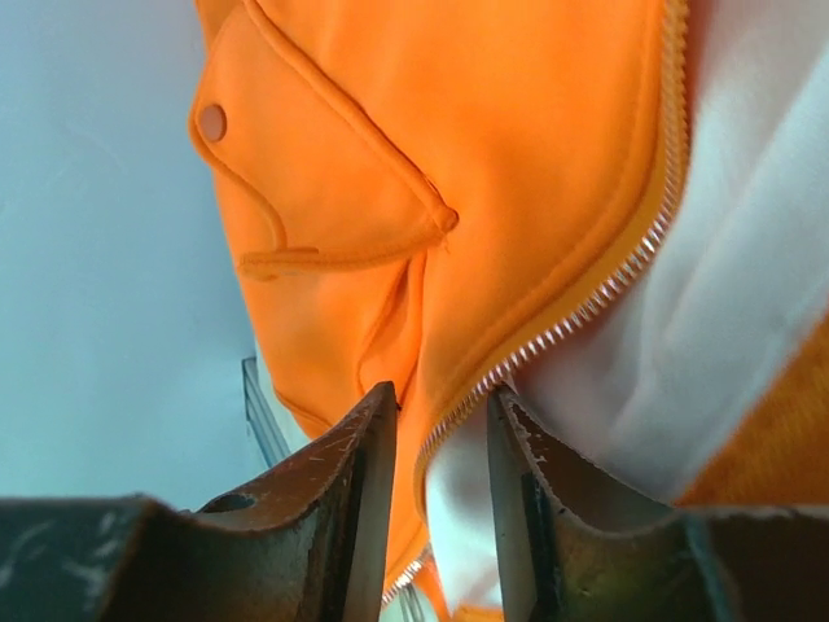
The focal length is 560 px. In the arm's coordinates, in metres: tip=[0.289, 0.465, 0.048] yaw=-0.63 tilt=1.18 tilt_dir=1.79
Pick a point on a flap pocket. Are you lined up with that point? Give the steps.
Flap pocket: pixel (286, 136)
Spot straight below the gripper: (447, 391)
Offset right in the image ≈ -0.107 m
Offset up in the image ≈ 0.073 m
Image right, in the arm's axes = (cos(yaw), sin(yaw)) = (cos(-0.63), sin(-0.63)) = (0.808, -0.589)
Image up, in the arm's axes = (-sin(yaw), cos(yaw)) = (0.589, 0.808)
Move = offset right * image right + offset up * image up = -0.107 * (0.808, -0.589) + 0.073 * (0.589, 0.808) = (-0.043, 0.122) m
Goal = tip + move = (0.289, 0.465) + (-0.043, 0.122) = (0.246, 0.587) m
Length of the move = sqrt((-0.043)^2 + 0.122^2) = 0.129 m
Lined up (within 0.02 m)? 0.129 >= 0.02, so no
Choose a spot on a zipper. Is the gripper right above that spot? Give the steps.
Zipper: pixel (630, 271)
Spot straight below the gripper: (447, 391)
Offset right in the image ≈ 0.044 m
Offset up in the image ≈ 0.036 m
Image right, in the arm's axes = (cos(yaw), sin(yaw)) = (cos(-0.63), sin(-0.63)) = (0.808, -0.589)
Image up, in the arm's axes = (-sin(yaw), cos(yaw)) = (0.589, 0.808)
Move = offset right * image right + offset up * image up = 0.044 * (0.808, -0.589) + 0.036 * (0.589, 0.808) = (0.057, 0.003) m
Goal = tip + move = (0.289, 0.465) + (0.057, 0.003) = (0.346, 0.468) m
Length of the move = sqrt(0.057^2 + 0.003^2) = 0.057 m
Lined up (within 0.02 m)? 0.057 >= 0.02, so no
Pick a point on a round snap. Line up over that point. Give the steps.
Round snap: pixel (211, 117)
Spot straight below the gripper: (447, 391)
Offset right in the image ≈ -0.150 m
Offset up in the image ≈ 0.084 m
Image right, in the arm's axes = (cos(yaw), sin(yaw)) = (cos(-0.63), sin(-0.63)) = (0.808, -0.589)
Image up, in the arm's axes = (-sin(yaw), cos(yaw)) = (0.589, 0.808)
Move = offset right * image right + offset up * image up = -0.150 * (0.808, -0.589) + 0.084 * (0.589, 0.808) = (-0.072, 0.156) m
Goal = tip + move = (0.289, 0.465) + (-0.072, 0.156) = (0.217, 0.621) m
Length of the move = sqrt((-0.072)^2 + 0.156^2) = 0.172 m
Lined up before moving (within 0.02 m)? 0.172 >= 0.02, so no
